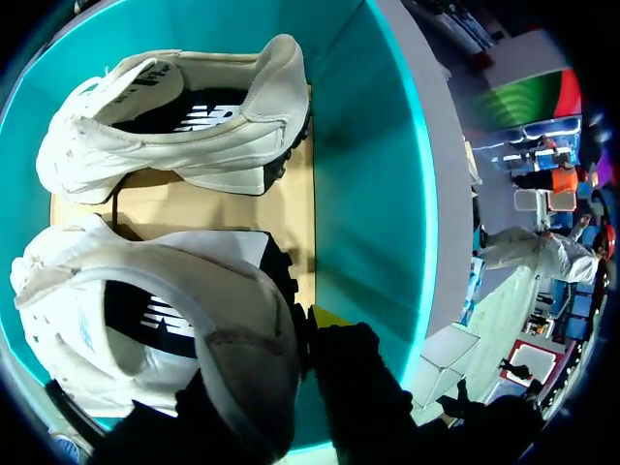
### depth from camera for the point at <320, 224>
0.188m.

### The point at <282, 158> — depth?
0.158m.

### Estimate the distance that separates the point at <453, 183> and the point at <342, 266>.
0.284m.

